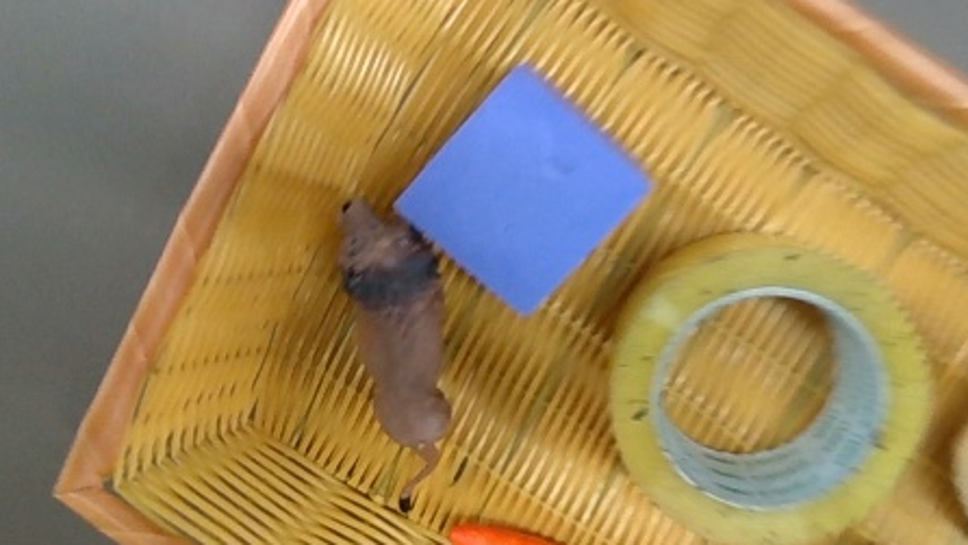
required jaw opening for the yellow tape roll (cm)	11.1
the yellow tape roll z-depth (cm)	30.9
